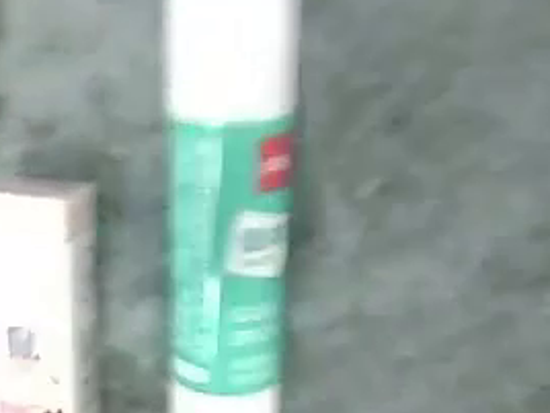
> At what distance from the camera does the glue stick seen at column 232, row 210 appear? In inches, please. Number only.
6.0
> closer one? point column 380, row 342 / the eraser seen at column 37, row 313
eraser seen at column 37, row 313
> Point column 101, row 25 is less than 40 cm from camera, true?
Yep
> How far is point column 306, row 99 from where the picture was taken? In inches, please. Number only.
6.6
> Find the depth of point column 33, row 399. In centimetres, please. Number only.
15.7
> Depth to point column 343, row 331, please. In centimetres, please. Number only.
18.1
